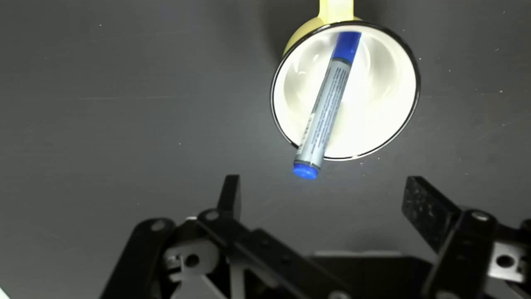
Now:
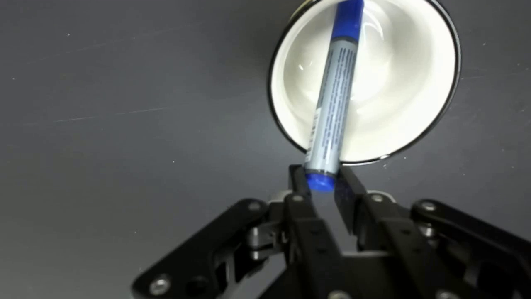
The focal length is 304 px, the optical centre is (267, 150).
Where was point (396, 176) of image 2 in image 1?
[370, 173]
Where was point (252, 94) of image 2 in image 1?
[255, 94]
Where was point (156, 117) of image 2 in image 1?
[170, 106]
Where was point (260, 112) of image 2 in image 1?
[261, 109]
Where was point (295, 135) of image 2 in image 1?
[289, 132]
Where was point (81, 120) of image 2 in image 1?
[104, 102]
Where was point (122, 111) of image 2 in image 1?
[141, 97]
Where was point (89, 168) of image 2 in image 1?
[106, 145]
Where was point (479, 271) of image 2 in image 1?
on the gripper
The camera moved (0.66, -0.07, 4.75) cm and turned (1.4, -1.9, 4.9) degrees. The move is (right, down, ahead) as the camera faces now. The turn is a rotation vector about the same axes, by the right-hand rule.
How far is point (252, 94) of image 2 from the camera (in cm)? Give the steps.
Same point in image 1: (255, 94)
Lens distortion: small
With the camera's turn undone = (255, 94) rotated by (-1.4, 1.9, -4.9) degrees = (261, 102)
Disparity in x = 261 − 252 = 9 px, too small to triangulate
Estimated depth ≈ 25.1 cm
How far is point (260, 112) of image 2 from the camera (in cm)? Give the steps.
Same point in image 1: (261, 109)
Lens distortion: small
With the camera's turn undone = (261, 109) rotated by (-1.4, 1.9, -4.9) degrees = (268, 117)
Disparity in x = 268 − 260 = 8 px, too small to triangulate
Estimated depth ≈ 25.8 cm
